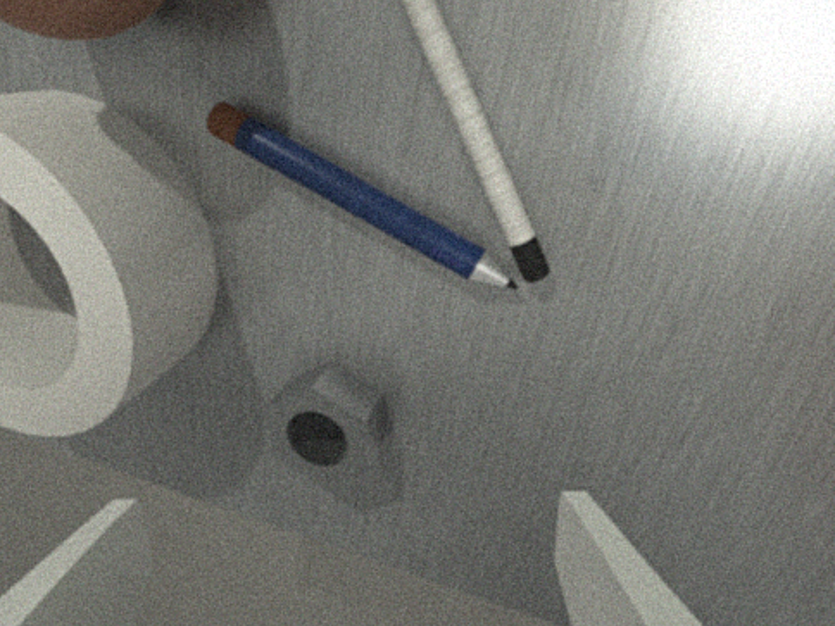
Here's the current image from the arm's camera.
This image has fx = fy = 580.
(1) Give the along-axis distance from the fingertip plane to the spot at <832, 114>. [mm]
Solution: About 56 mm.
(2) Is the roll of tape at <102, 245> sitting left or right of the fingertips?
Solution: Left.
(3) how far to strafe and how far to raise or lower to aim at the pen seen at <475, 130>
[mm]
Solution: 32 mm right and 76 mm up.
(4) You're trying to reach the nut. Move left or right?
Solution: Left.
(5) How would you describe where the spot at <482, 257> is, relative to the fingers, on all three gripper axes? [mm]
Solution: 36 mm right, 39 mm up and 76 mm forward.
